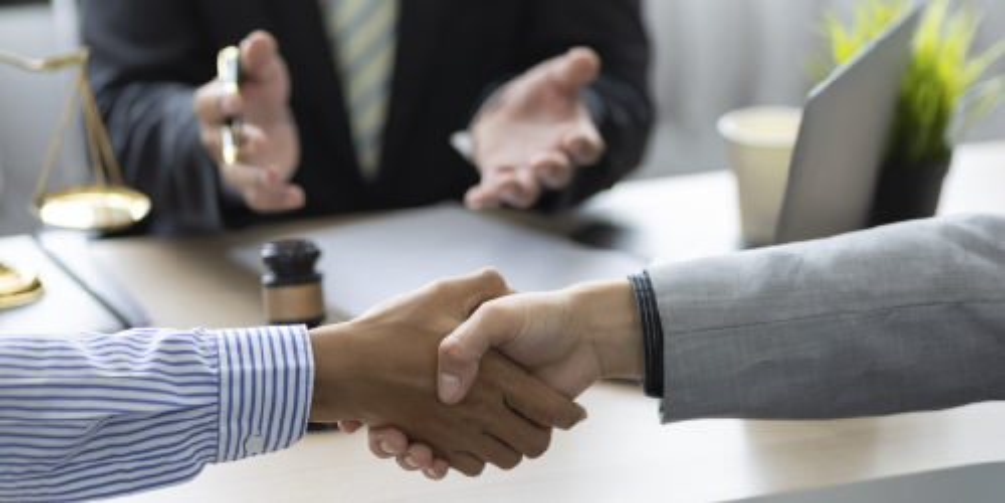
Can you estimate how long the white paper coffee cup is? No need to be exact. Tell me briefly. Approximately 12 cm.
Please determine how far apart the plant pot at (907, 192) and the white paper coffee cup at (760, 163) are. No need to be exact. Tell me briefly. roughly 12 cm
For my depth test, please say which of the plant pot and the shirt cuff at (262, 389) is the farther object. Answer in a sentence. The plant pot sits farther back.
